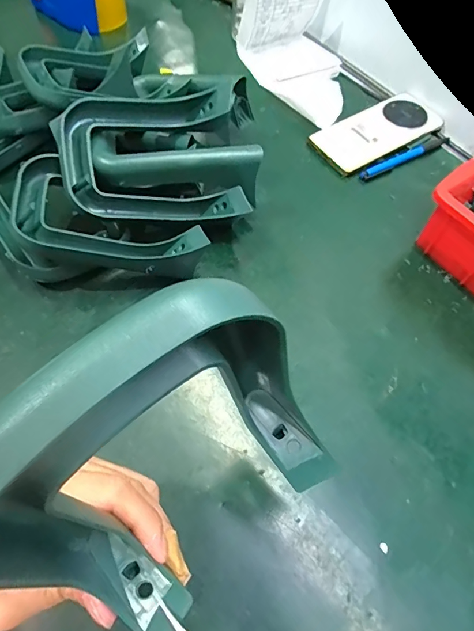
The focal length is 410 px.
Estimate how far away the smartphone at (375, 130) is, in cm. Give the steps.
Edges: (324, 158), (427, 107)
Physical size across the view ≈ 14.1 cm
Apparent size = √((427 − 324)² + (158 − 107)²) = 115 px
Depth = focal length × physical size ÷ apparent size = 410 × 14.1 ÷ 115 = 50.3 cm
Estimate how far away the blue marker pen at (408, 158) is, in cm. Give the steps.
Edges: (359, 179), (447, 138)
Physical size across the view ≈ 11.7 cm
Apparent size = √((447 − 359)² + (179 − 138)²) = 97 px
Depth = focal length × physical size ÷ apparent size = 410 × 11.7 ÷ 97 = 49.5 cm
